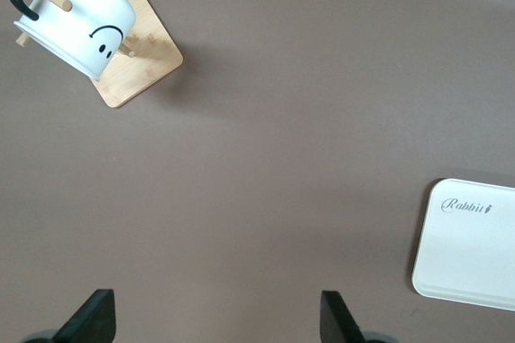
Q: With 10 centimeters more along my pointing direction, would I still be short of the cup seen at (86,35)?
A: Yes.
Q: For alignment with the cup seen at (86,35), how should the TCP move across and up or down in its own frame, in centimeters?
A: You'd move 14 centimeters left and 19 centimeters up.
